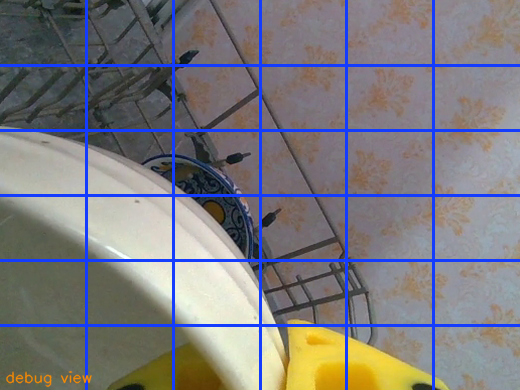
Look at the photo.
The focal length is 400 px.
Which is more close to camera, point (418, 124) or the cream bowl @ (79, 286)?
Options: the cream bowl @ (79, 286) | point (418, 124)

the cream bowl @ (79, 286)

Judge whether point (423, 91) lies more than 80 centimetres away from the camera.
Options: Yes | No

No

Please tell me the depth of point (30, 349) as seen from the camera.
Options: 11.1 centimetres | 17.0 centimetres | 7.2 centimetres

11.1 centimetres

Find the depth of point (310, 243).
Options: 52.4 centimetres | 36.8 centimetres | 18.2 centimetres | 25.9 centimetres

52.4 centimetres

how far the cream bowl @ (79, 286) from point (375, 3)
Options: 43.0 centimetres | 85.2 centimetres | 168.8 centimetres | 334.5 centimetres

43.0 centimetres

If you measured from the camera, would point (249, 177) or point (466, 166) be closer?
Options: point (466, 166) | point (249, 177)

point (466, 166)

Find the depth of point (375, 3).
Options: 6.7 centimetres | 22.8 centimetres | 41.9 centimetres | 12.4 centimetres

41.9 centimetres

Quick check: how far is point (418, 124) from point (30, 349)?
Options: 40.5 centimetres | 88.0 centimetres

40.5 centimetres

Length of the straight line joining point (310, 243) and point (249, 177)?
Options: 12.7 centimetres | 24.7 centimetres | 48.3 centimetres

12.7 centimetres

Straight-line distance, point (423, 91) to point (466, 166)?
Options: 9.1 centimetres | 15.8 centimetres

9.1 centimetres

